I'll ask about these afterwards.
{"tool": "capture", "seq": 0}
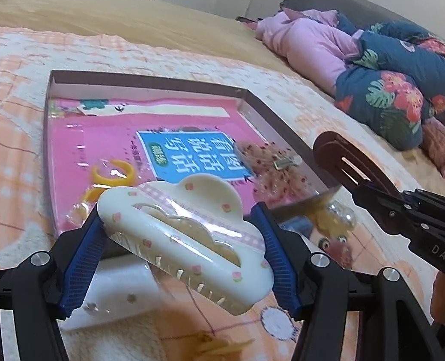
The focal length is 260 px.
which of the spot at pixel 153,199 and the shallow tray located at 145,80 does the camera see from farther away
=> The shallow tray located at 145,80.
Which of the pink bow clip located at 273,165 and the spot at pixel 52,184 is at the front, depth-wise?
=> The spot at pixel 52,184.
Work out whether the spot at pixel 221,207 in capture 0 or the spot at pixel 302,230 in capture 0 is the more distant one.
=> The spot at pixel 302,230 in capture 0.
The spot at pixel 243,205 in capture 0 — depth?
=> Around 0.260m.
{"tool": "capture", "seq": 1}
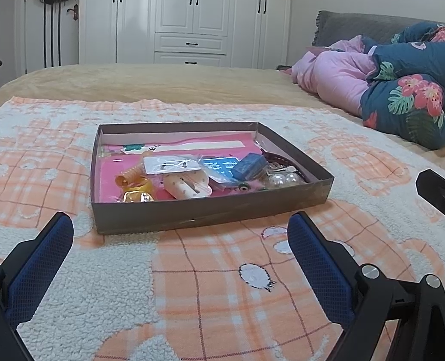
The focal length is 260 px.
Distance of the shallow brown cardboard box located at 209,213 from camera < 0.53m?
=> Yes.
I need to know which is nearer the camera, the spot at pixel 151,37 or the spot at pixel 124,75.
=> The spot at pixel 124,75.
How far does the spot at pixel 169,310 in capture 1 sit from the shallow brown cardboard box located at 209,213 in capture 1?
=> Around 0.119m.
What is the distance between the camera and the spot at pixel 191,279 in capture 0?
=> Around 0.092m.
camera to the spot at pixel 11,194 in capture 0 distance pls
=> Around 0.155m.
